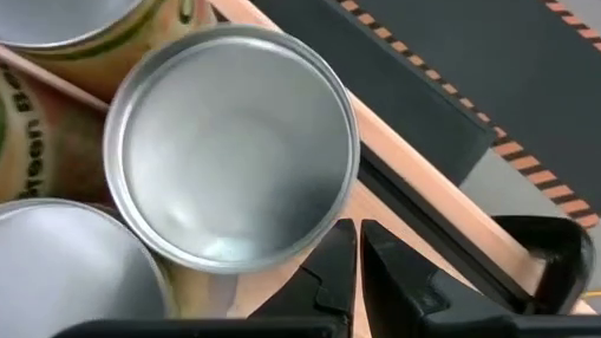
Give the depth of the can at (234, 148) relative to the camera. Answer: 12.3 centimetres
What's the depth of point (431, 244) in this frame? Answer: 22.2 centimetres
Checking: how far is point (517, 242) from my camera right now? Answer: 24.8 centimetres
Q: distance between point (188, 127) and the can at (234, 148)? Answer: 1.6 centimetres
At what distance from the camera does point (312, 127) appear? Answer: 12.4 centimetres
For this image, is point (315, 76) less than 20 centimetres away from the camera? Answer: yes
